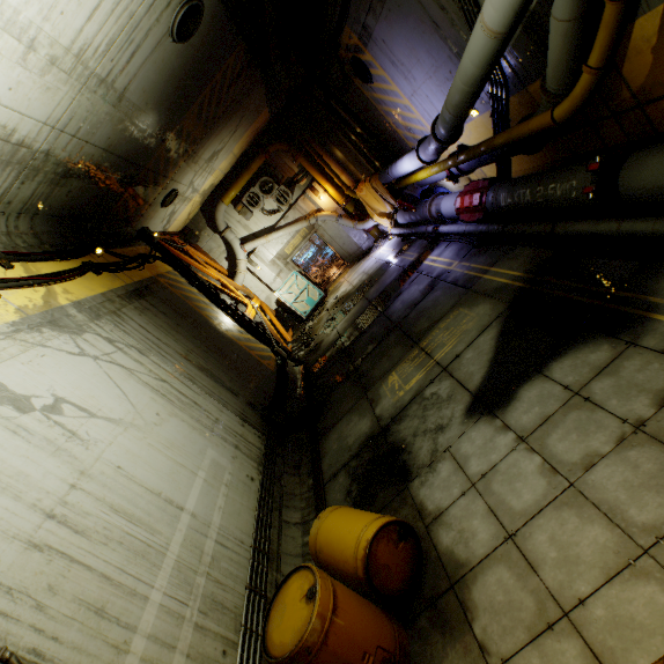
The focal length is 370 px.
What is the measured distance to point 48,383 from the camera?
4.77 metres

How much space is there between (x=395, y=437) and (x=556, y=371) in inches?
102

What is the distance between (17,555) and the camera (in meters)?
3.07

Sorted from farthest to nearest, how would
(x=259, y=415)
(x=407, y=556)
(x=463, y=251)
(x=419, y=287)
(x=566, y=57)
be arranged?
1. (x=419, y=287)
2. (x=463, y=251)
3. (x=259, y=415)
4. (x=566, y=57)
5. (x=407, y=556)

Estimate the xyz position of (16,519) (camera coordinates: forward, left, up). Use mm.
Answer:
(3279, 2853, -1706)

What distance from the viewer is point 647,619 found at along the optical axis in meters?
2.39

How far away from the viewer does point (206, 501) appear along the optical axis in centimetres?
515

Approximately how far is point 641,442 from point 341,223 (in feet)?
52.4

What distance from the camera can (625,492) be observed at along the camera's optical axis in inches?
118

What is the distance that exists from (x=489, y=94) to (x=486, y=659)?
865 centimetres

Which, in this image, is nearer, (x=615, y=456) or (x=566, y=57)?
(x=615, y=456)

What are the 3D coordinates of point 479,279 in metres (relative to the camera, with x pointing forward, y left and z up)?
(7.48, -2.96, 1.04)

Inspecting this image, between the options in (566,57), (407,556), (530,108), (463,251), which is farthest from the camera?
(463,251)

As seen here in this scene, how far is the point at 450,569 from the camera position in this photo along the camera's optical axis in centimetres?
366

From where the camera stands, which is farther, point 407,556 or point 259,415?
point 259,415

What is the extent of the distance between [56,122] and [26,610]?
668 centimetres

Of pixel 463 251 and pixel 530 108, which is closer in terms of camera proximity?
pixel 530 108

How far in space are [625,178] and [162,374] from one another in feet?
25.4

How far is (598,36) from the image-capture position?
419 cm

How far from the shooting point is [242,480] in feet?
20.1

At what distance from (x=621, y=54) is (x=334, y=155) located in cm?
1308

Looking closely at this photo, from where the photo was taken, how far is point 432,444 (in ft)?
16.9

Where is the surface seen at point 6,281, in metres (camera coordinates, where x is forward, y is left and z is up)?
(5.65, 4.95, 0.75)
